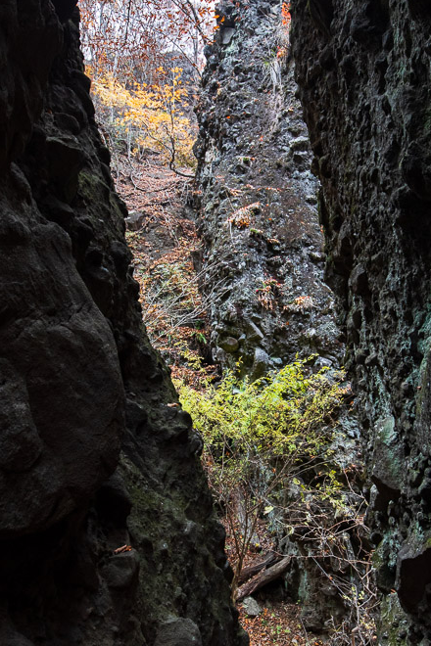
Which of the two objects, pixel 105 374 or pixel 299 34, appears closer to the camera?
pixel 105 374

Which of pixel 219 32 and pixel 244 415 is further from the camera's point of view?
pixel 219 32

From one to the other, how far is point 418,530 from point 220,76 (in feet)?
44.9

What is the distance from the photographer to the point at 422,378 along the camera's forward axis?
10.6 ft

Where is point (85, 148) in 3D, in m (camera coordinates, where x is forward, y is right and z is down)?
(3.79, -0.85, -1.15)

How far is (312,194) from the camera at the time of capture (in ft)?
40.9

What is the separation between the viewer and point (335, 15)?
4.56 metres

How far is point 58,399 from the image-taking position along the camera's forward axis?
2262 millimetres

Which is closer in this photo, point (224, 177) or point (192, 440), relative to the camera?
point (192, 440)

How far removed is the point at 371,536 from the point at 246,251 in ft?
25.7

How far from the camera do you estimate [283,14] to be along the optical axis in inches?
556

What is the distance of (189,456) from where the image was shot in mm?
3933

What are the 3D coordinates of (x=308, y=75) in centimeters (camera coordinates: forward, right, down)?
(527, 88, -233)

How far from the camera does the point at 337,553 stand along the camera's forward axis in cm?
823

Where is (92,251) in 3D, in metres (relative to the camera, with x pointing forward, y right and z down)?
(3.33, -0.71, -0.42)

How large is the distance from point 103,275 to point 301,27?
361cm

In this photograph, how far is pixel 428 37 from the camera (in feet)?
9.74

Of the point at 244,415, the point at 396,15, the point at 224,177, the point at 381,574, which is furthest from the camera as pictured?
the point at 224,177

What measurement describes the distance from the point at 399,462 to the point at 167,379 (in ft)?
5.99

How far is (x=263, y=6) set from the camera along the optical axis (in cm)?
1481

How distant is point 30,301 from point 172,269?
8905 mm

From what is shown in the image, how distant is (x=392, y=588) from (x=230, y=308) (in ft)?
23.9

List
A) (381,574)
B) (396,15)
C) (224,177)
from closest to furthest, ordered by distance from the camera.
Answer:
(396,15) → (381,574) → (224,177)
